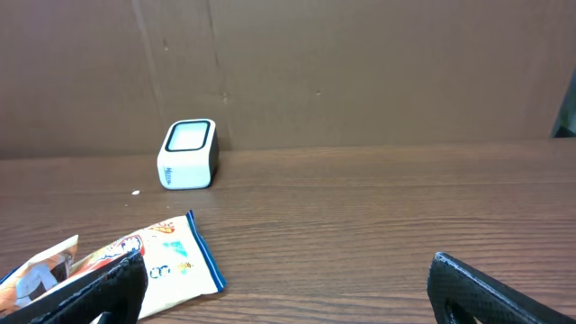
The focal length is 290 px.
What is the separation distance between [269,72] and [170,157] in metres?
0.25

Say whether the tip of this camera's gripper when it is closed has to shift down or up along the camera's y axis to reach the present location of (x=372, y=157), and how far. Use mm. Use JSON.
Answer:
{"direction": "up", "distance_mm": 42}

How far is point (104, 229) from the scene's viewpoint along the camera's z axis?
420mm

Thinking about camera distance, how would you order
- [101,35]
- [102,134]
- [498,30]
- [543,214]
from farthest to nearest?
[102,134]
[101,35]
[498,30]
[543,214]

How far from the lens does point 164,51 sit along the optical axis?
576 mm

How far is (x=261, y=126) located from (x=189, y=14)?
25.3 centimetres

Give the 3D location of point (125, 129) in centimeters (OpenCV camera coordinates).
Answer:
(-36.2, -7.2, 65.7)

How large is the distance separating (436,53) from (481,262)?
1.288 ft

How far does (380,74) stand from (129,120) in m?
0.54

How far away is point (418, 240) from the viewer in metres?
0.36

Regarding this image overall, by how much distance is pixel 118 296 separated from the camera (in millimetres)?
80

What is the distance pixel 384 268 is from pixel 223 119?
446mm

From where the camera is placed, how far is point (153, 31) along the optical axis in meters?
0.56

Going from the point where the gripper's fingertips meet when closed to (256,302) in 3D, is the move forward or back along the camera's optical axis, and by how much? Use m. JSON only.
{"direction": "forward", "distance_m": 0.199}

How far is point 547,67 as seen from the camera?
0.55 meters

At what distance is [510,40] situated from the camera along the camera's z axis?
52.8 centimetres

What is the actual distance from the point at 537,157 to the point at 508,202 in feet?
0.63

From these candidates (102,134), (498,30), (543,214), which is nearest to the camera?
(543,214)

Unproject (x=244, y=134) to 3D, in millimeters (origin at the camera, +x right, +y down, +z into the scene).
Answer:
(-90, -58, 644)

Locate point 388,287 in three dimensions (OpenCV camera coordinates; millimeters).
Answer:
(106, 130, 299)

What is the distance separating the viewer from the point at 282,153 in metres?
0.62

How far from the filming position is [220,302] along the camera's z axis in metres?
0.30

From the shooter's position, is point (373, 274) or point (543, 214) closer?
point (373, 274)

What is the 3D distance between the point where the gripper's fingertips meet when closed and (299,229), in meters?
0.30

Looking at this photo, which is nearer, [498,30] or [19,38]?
[498,30]

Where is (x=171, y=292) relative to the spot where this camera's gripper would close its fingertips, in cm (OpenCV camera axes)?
(-11.5, 9.7, 19.8)

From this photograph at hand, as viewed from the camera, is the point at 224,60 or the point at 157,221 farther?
the point at 224,60
